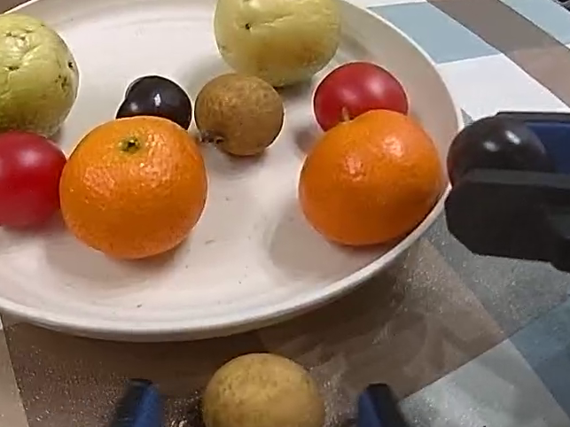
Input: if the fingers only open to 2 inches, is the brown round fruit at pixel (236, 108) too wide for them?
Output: no
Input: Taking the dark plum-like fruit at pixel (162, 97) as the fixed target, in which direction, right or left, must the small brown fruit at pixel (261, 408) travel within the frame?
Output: left
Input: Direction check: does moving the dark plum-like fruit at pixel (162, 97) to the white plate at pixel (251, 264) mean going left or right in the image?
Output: right
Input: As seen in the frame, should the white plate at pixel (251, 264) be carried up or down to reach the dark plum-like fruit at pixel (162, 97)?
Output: up
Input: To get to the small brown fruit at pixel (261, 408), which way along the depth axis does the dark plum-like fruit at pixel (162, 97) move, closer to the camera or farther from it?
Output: closer
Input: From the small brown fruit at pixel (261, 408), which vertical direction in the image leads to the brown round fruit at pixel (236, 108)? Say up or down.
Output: up
